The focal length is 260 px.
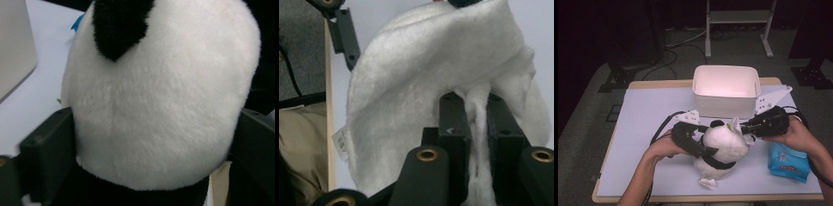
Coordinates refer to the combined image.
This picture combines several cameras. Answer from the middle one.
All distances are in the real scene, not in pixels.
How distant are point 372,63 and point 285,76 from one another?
127.7 centimetres

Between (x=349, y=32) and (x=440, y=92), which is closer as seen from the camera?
(x=440, y=92)

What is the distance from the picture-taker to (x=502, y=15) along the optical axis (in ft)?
0.289

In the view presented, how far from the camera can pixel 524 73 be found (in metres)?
0.113

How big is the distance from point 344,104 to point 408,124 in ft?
0.827

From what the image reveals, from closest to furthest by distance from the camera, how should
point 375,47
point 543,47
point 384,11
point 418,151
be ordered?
point 418,151 < point 375,47 < point 543,47 < point 384,11

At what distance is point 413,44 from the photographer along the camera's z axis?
0.293ft

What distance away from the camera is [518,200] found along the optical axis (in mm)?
70

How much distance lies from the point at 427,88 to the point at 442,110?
0.015 metres

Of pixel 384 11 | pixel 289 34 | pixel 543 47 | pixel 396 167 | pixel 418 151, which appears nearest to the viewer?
pixel 418 151

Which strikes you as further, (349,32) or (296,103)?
(296,103)

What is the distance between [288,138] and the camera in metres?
0.426

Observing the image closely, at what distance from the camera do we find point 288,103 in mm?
572

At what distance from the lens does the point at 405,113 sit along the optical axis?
4.19 inches

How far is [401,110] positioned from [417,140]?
0.61 inches

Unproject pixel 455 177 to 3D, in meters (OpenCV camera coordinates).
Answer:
(0.012, 0.022, 0.077)

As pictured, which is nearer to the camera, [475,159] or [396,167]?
[475,159]

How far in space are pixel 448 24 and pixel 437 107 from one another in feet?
0.117

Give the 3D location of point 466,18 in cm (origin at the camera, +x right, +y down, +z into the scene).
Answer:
(1.7, -2.9, 8.6)

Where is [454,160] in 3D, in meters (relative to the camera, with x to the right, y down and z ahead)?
(0.011, 0.017, 0.076)

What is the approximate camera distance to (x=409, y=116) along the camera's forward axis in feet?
0.352

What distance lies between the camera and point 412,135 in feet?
0.365

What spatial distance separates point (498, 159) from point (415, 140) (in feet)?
0.141
